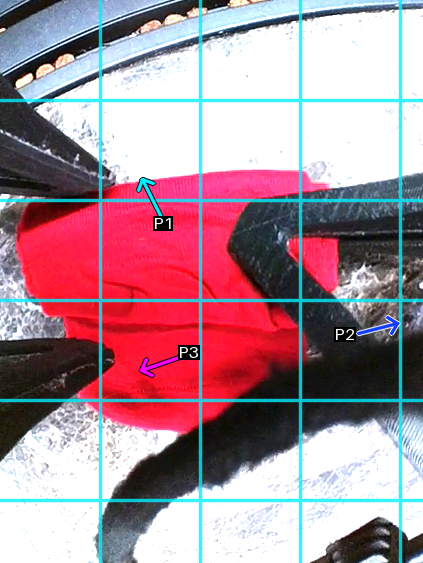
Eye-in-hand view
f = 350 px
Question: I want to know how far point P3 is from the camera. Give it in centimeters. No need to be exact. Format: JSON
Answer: {"result_cm": 11}

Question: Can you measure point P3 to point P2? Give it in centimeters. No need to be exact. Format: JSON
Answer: {"result_cm": 9}

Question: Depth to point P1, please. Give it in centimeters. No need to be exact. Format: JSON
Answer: {"result_cm": 11}

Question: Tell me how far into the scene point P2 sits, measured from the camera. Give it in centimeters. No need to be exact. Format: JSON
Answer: {"result_cm": 12}

